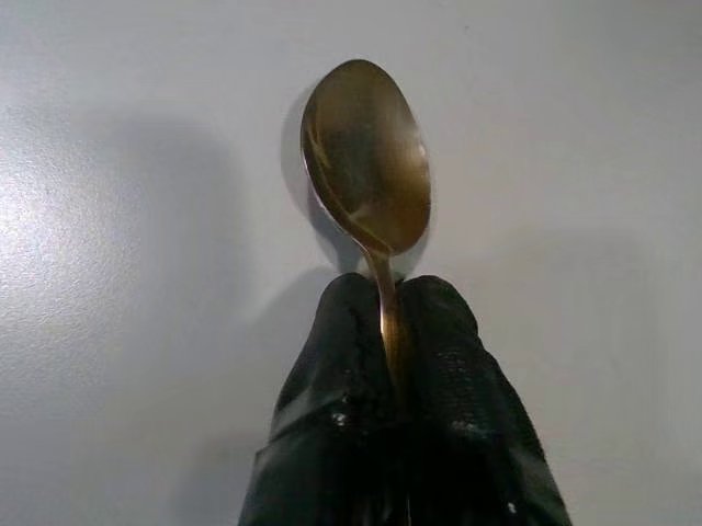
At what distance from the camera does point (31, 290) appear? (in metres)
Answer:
About 0.085 metres
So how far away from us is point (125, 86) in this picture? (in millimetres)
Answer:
About 98 millimetres
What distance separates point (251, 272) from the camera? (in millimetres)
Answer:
About 102 millimetres
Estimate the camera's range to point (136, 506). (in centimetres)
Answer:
About 8.4 centimetres
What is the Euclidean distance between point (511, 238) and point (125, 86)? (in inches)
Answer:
About 4.1 inches
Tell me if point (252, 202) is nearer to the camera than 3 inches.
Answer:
Nope
